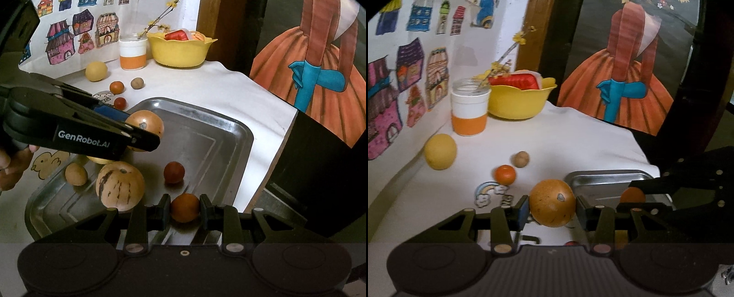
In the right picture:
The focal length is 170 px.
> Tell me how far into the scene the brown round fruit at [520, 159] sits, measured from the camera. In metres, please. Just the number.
0.280
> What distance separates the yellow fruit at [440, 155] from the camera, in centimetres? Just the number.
21.8
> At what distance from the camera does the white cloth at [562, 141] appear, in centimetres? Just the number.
39.4
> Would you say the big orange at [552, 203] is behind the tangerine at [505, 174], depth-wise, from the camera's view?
no
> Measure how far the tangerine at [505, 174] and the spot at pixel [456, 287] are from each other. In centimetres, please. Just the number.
21.3
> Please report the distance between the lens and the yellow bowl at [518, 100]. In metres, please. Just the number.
0.360
